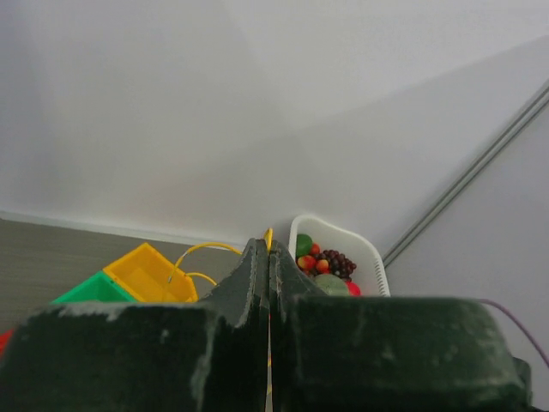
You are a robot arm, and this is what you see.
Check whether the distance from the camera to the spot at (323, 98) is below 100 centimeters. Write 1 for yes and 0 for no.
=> 1
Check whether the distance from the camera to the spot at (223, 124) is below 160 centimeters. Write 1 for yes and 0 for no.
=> 1
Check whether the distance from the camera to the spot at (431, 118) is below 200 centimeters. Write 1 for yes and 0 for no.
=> 1
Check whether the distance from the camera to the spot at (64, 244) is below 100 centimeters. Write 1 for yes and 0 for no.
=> 1
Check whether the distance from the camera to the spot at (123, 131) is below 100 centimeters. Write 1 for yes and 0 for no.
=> 1
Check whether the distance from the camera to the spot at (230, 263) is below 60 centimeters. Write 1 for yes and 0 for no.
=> 0
